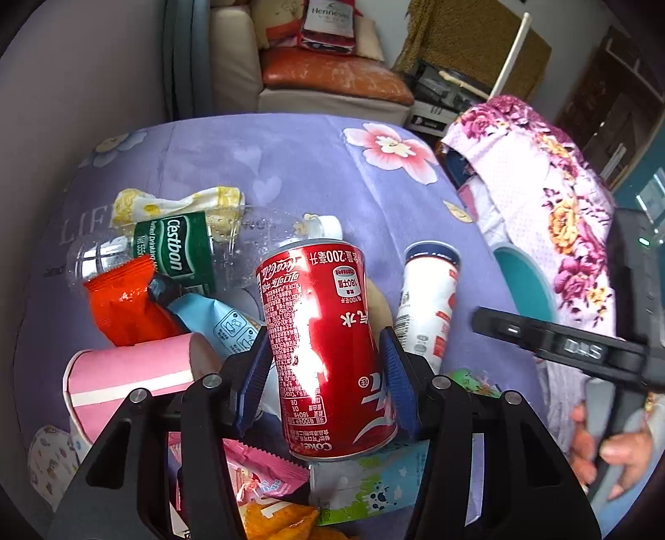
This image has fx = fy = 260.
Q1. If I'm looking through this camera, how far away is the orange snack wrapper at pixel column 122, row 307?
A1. 103 millimeters.

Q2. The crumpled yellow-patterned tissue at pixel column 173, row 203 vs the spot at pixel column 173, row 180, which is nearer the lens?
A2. The crumpled yellow-patterned tissue at pixel column 173, row 203.

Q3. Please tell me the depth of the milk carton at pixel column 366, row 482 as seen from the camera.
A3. 123 millimeters.

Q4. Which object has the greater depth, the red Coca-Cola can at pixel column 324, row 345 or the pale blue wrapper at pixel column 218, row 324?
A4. The pale blue wrapper.

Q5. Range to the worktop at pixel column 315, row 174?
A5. 299 millimeters.

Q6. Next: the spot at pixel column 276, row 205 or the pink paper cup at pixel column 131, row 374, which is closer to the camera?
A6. The pink paper cup at pixel column 131, row 374.

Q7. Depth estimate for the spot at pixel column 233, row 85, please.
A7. 696 millimeters.

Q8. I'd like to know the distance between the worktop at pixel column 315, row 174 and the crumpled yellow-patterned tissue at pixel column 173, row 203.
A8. 171 millimeters.

